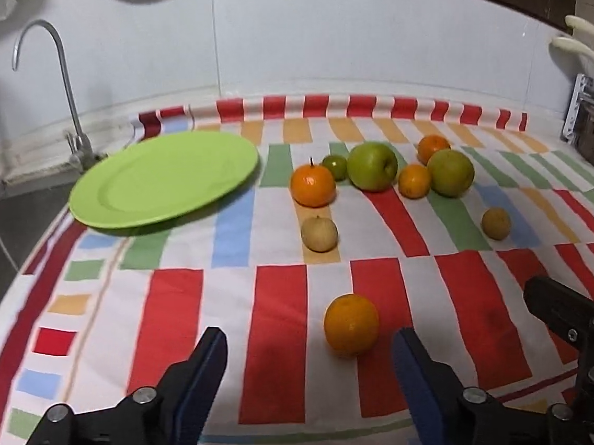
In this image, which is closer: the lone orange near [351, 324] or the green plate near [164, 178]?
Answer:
lone orange
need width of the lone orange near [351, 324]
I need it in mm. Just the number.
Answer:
31
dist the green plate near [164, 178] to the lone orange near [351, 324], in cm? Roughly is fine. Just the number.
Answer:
28
